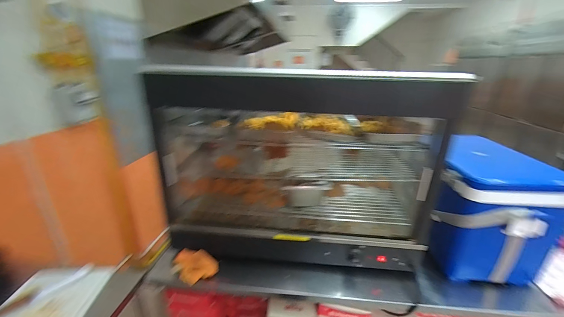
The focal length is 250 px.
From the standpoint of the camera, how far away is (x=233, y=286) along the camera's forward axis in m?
0.945

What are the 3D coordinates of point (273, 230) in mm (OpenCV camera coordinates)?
(-29, 251, 872)

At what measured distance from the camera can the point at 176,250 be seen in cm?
96.8

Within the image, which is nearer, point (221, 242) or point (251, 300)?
point (221, 242)

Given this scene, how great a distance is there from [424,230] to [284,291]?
1.738 feet

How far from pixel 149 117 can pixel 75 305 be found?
611 mm

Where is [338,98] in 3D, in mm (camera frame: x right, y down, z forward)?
(278, -300, 1248)

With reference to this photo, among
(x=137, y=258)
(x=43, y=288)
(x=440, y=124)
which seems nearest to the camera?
(x=440, y=124)

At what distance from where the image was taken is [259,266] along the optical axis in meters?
0.968

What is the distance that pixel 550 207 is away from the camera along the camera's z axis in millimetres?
723

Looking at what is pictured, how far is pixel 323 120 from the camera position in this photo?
957 mm

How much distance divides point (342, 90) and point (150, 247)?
1938mm

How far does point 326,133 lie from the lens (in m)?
0.856

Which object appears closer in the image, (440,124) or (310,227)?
(440,124)

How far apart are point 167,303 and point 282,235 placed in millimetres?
528

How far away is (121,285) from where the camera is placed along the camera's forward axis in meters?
0.825

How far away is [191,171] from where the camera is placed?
1023mm

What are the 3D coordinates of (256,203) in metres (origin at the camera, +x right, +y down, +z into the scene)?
(-0.105, 0.185, 1.024)

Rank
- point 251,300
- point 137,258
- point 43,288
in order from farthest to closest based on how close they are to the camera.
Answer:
point 137,258, point 251,300, point 43,288

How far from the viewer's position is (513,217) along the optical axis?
0.723m

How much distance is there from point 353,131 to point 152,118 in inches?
26.04

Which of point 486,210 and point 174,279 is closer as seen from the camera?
point 486,210

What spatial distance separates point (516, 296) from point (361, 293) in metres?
0.494
